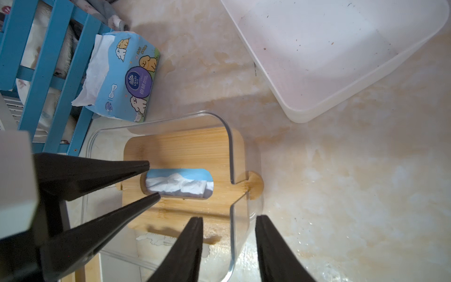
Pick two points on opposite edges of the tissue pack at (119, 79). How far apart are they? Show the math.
Real size ≈ 13.7 cm
Opposite edges: (111, 117), (130, 31)
Size in the image = √((130 − 111)² + (117 − 31)²) = 88 px
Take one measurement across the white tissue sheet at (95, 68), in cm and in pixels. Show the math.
Real size ≈ 12.6 cm
Opposite edges: (83, 105), (108, 34)
Size in the image = √((108 − 83)² + (105 − 34)²) = 75 px
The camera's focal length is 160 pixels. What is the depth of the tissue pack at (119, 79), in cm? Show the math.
Depth = focal length × real size ÷ size in the image = 160 × 13.7 ÷ 88 = 24.9 cm
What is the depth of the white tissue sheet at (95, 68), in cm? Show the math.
Depth = focal length × real size ÷ size in the image = 160 × 12.6 ÷ 75 = 26.9 cm
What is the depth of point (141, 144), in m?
0.204
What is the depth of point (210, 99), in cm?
25.0
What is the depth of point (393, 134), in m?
0.159
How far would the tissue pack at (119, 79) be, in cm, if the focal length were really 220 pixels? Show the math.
Depth = focal length × real size ÷ size in the image = 220 × 13.7 ÷ 88 = 34.2 cm
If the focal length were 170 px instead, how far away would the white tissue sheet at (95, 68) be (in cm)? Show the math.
Depth = focal length × real size ÷ size in the image = 170 × 12.6 ÷ 75 = 28.6 cm
